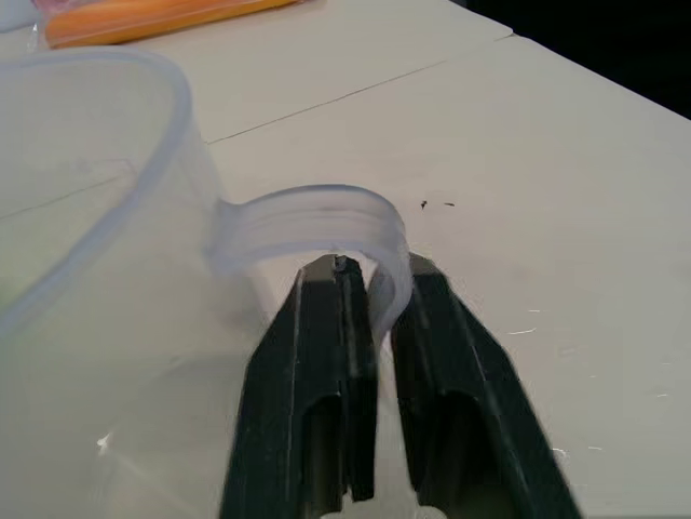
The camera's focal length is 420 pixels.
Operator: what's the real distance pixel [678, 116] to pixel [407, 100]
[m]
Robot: Approximately 0.152 metres.
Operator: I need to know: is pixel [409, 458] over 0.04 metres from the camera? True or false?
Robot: True.
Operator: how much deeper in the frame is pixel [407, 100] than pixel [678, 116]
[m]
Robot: Approximately 0.052 metres.
